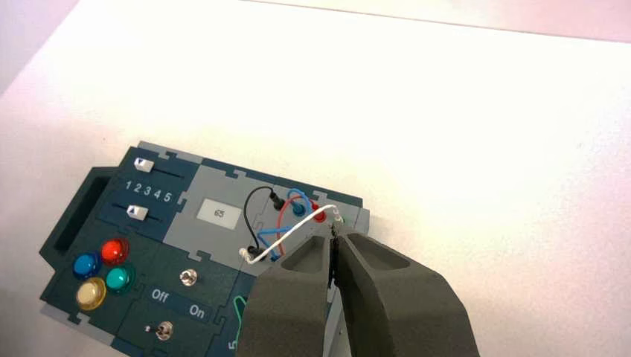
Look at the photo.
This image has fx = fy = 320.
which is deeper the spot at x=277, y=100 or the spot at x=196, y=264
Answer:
the spot at x=277, y=100
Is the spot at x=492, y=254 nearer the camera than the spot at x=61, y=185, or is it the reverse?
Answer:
the spot at x=492, y=254
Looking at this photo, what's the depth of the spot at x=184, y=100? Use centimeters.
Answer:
54.5 centimeters
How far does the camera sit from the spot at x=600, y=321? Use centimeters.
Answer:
33.8 centimeters
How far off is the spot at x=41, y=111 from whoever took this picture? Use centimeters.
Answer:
58.5 centimeters
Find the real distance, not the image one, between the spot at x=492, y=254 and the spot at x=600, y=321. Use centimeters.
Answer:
11.8 centimeters
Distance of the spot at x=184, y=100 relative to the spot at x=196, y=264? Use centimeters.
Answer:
32.1 centimeters
